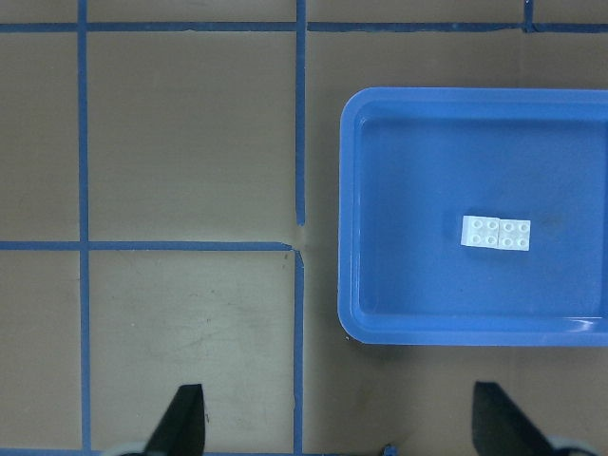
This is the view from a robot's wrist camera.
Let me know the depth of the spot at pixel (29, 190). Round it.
50 centimeters

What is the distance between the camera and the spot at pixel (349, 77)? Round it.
49 centimeters

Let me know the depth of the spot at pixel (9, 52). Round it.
49 centimeters

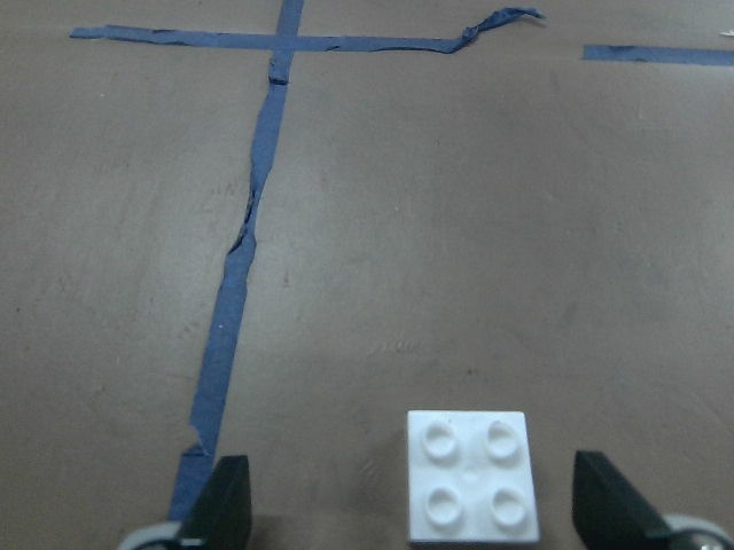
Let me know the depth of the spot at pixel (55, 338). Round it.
18 centimeters

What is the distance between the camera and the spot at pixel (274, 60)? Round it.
24 centimeters

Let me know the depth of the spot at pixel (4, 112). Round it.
23 centimeters

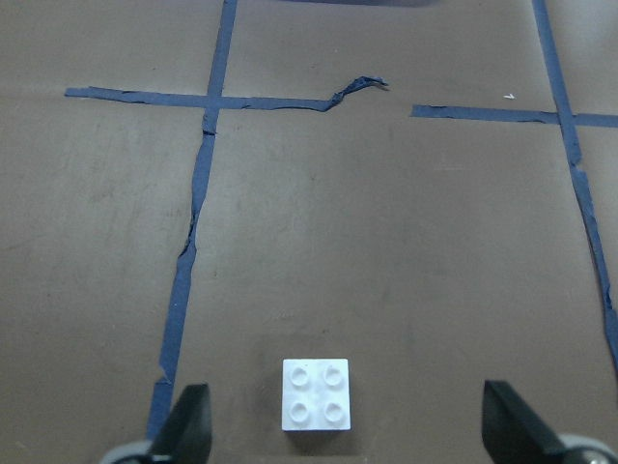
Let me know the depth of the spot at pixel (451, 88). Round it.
31 centimeters

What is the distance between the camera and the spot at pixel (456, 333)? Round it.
24 centimeters

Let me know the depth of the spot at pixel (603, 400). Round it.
23 centimeters

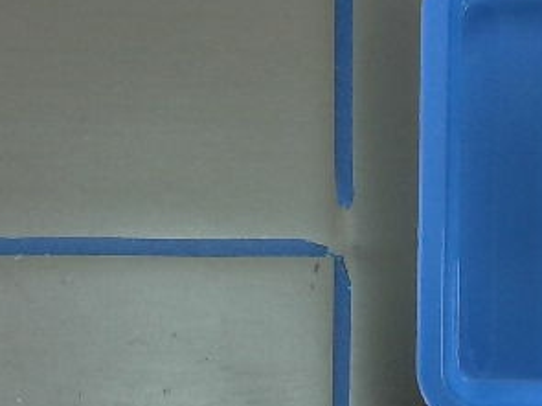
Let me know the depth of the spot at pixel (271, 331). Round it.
50 centimeters

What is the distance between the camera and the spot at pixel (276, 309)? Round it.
50 centimeters

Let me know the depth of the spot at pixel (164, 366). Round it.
51 centimeters

